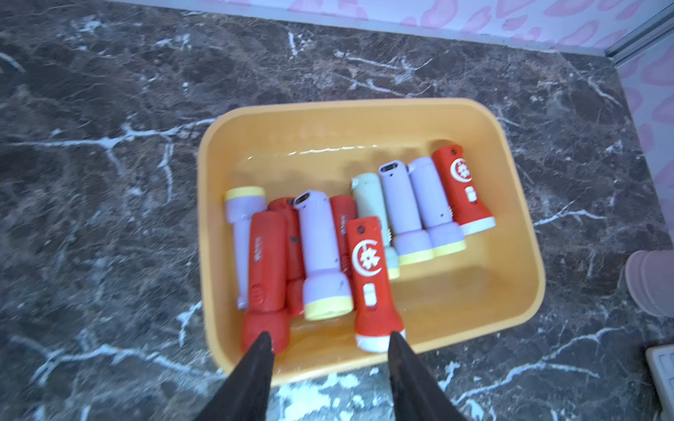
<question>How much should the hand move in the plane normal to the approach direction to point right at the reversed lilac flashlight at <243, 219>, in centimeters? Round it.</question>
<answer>The alignment correction needed for the reversed lilac flashlight at <243, 219> in the gripper's own frame is 9 centimeters to the left and 4 centimeters down.</answer>
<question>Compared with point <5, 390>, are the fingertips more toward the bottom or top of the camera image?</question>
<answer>The fingertips are closer to the top edge than point <5, 390>.</answer>
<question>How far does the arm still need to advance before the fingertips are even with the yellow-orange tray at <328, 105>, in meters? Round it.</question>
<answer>That'd be 0.22 meters.</answer>
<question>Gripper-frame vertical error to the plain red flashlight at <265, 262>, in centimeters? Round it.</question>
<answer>For the arm to point straight at the plain red flashlight at <265, 262>, its up/down shift in the gripper frame is 6 centimeters down.</answer>
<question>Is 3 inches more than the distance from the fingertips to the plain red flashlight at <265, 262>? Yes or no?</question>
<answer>No</answer>
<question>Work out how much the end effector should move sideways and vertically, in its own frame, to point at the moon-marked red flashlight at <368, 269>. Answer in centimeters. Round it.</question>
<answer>Move the gripper 4 centimeters to the right and 7 centimeters down.</answer>
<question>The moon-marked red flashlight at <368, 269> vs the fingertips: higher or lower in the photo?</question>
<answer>In the photo, the moon-marked red flashlight at <368, 269> appears higher than the fingertips.</answer>
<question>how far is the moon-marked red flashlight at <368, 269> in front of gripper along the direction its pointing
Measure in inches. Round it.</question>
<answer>Around 5 inches to go.</answer>
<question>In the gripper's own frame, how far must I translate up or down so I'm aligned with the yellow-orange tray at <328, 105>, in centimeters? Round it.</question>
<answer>The TCP, moving up or down in the end effector's frame to center on the yellow-orange tray at <328, 105>, needs to go 7 centimeters up.</answer>
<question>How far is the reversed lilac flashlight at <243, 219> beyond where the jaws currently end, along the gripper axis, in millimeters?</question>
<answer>162 millimeters ahead.</answer>
